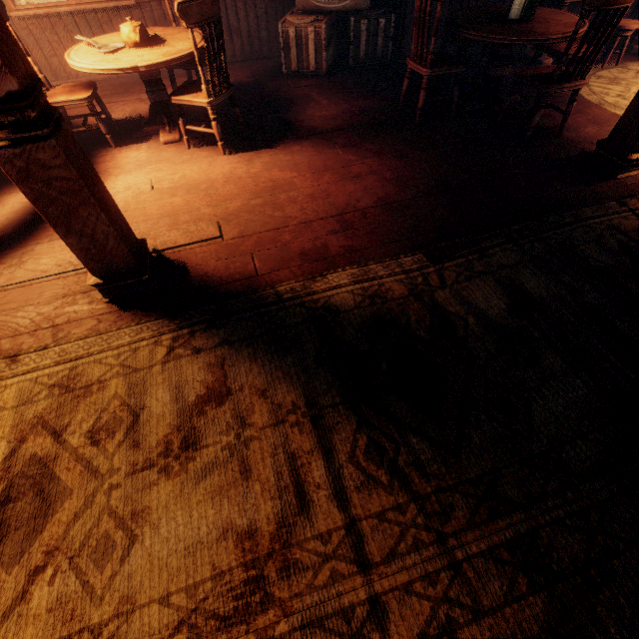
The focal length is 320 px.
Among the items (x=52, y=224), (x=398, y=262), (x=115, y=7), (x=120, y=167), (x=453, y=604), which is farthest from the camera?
(x=115, y=7)

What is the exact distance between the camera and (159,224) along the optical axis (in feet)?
9.18

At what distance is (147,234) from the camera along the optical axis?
106 inches

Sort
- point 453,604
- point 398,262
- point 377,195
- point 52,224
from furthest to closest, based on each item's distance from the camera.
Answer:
1. point 377,195
2. point 398,262
3. point 52,224
4. point 453,604

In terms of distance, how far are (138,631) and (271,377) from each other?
1.13m

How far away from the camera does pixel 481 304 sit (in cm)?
211

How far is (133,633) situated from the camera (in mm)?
1220

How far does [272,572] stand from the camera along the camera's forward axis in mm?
1312

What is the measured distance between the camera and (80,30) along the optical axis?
4.64m

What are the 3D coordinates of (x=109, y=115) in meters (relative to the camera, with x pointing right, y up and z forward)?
(-2.47, 2.40, 3.75)

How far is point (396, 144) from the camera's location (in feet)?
11.6

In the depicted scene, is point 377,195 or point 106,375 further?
point 377,195

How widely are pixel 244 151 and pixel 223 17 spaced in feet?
10.8

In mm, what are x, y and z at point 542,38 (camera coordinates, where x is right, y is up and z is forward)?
(2114, 2663, 3027)

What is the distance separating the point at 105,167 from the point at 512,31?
437 cm

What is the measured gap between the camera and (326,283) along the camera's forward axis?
2279 millimetres

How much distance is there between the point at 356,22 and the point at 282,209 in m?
3.83

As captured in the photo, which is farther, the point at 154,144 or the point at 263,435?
the point at 154,144

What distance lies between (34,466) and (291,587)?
139 cm

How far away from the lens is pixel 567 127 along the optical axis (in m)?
3.64

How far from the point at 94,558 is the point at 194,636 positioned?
542 mm

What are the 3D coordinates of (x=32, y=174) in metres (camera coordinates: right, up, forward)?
(-1.42, 0.72, 1.58)

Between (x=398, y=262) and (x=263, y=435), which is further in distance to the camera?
(x=398, y=262)
